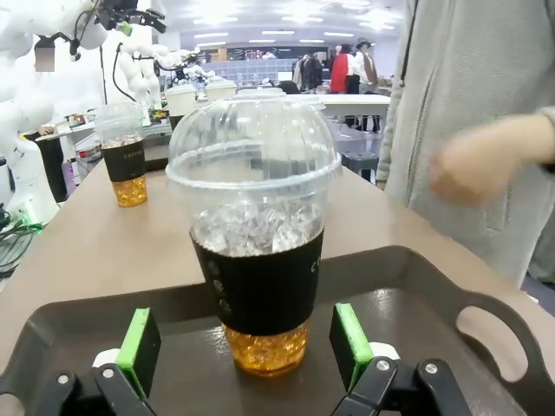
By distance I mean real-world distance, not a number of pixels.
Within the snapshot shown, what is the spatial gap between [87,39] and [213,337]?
766mm

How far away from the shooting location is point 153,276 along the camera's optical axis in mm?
324

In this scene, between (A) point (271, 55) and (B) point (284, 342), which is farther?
(A) point (271, 55)

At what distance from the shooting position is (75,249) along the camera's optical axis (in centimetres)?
38.0

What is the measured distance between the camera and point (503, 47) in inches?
11.46

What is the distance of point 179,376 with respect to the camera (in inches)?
8.11

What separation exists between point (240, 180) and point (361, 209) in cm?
35.2

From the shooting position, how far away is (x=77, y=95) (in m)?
2.01

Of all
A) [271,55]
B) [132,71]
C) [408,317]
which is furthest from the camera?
[271,55]

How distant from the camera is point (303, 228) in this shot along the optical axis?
14.8cm

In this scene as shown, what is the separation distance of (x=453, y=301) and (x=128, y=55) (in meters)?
2.59

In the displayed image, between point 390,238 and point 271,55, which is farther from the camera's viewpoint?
point 271,55

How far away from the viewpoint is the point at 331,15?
540.1 cm

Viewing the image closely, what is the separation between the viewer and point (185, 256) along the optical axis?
359 mm

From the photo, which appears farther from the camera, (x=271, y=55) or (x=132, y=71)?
(x=271, y=55)

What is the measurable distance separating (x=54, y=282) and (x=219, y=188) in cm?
32.2

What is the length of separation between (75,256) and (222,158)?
351 millimetres

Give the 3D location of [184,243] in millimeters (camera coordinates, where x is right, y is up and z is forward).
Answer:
(-119, -35, 386)

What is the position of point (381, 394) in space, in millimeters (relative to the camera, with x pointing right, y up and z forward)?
(33, -57, 85)

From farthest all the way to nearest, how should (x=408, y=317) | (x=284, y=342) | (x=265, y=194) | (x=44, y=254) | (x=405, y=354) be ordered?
(x=44, y=254) → (x=408, y=317) → (x=405, y=354) → (x=284, y=342) → (x=265, y=194)

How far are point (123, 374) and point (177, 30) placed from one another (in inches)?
265.92

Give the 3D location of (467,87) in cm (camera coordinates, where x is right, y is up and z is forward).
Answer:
(26.6, 18.0, 35.9)

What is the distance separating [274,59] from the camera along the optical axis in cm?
598.9
